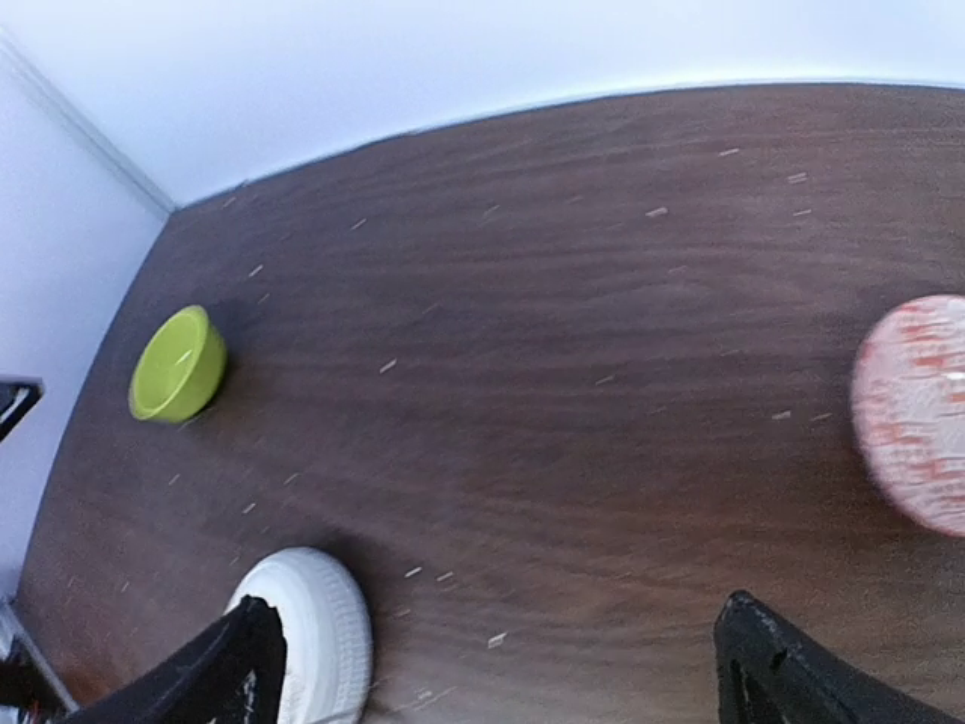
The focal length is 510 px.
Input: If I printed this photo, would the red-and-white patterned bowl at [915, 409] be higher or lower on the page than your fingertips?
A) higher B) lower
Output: A
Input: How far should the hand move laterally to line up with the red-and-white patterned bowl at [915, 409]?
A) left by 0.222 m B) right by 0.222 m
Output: B
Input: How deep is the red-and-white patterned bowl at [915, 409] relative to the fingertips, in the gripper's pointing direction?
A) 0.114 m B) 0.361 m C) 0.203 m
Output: A
